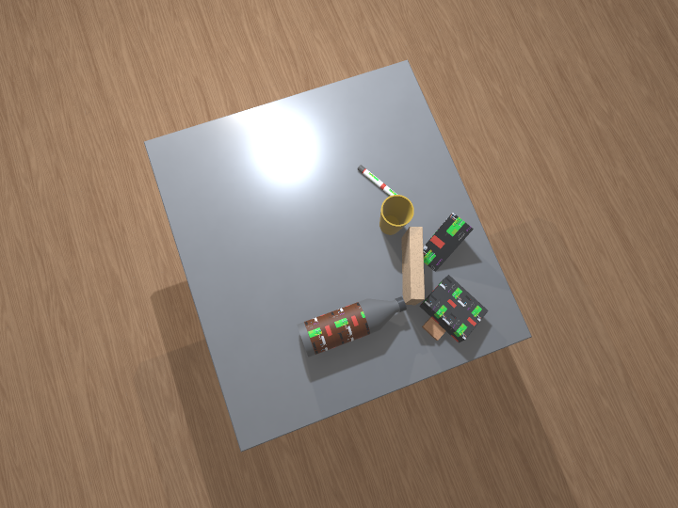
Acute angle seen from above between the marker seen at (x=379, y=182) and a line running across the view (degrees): 41
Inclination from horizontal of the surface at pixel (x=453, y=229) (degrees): 37
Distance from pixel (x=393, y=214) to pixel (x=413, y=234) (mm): 108
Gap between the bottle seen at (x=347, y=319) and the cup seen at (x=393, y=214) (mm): 137
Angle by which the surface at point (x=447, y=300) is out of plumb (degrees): 78
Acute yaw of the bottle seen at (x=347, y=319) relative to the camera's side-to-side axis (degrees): 20
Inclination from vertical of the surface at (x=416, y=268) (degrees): 90
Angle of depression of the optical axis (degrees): 77
